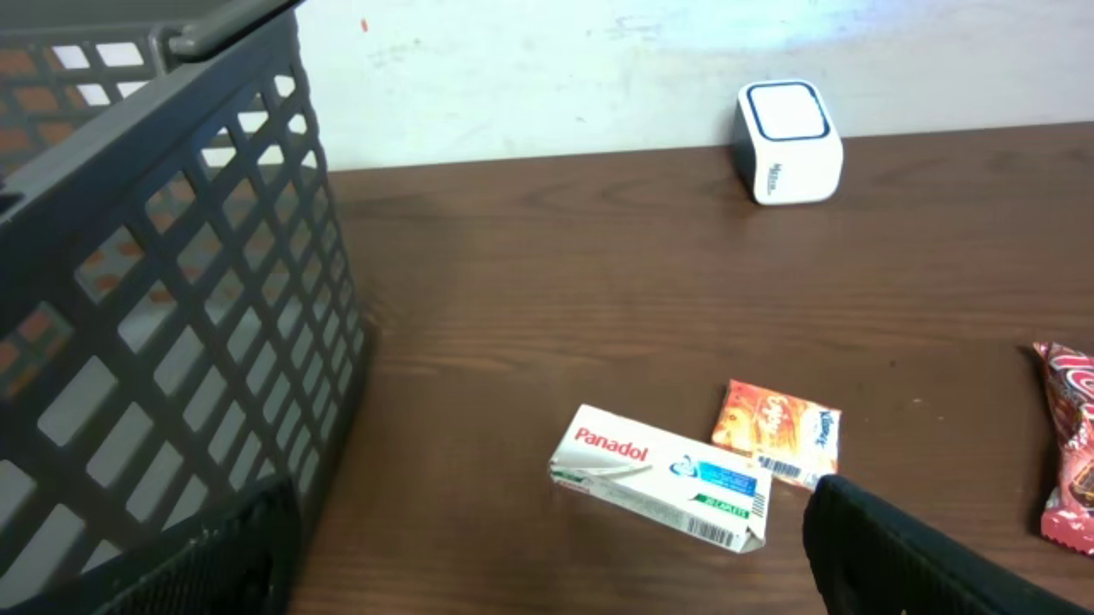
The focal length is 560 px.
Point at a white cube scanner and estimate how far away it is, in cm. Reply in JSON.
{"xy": [783, 139], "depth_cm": 54.1}
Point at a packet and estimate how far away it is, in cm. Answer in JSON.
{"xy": [1069, 366], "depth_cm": 36.8}
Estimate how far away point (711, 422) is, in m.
0.389
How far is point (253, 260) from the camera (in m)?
0.252
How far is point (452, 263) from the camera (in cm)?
53.4
